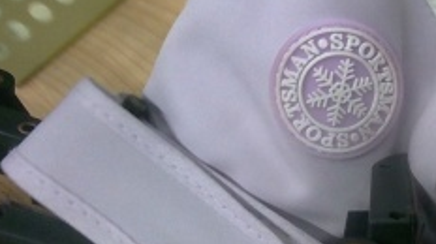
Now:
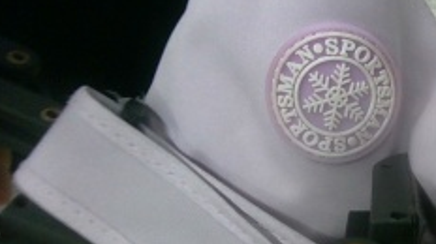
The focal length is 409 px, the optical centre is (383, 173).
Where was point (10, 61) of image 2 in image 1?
moved
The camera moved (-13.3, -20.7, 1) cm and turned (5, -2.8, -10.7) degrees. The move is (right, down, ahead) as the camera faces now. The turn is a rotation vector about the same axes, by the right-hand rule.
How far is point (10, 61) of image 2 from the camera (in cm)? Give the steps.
In image 1: it moved, so can't triangulate
Depth by eye ≈ 12.5 cm
